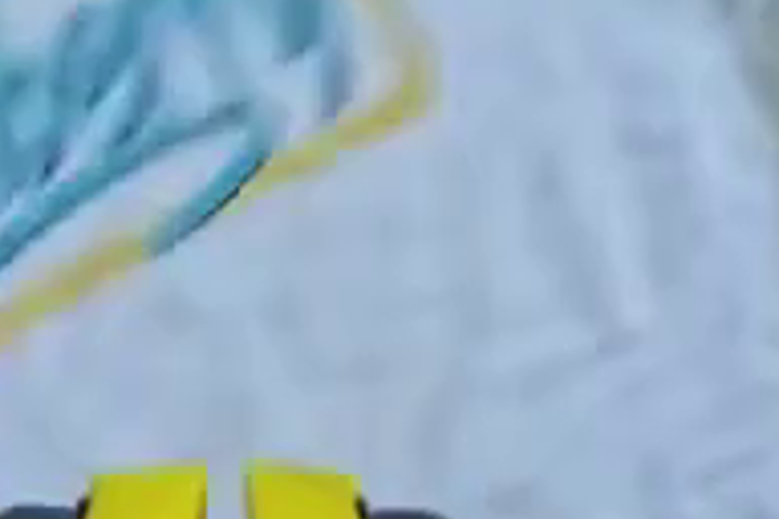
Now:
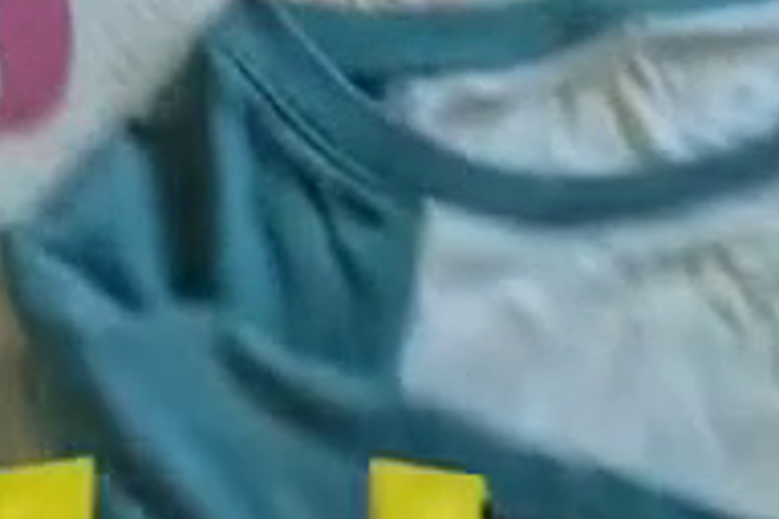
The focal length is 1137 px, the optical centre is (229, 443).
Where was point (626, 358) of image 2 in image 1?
out of view
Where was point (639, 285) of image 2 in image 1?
out of view
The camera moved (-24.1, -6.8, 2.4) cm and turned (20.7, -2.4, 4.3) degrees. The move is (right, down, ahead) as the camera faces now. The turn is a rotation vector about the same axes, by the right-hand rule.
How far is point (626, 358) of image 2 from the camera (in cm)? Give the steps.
Match in image 1: out of view, so can't triangulate
Depth by eye ~ 26.1 cm
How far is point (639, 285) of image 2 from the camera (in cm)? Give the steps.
Match in image 1: out of view, so can't triangulate
Depth by eye ~ 26.6 cm
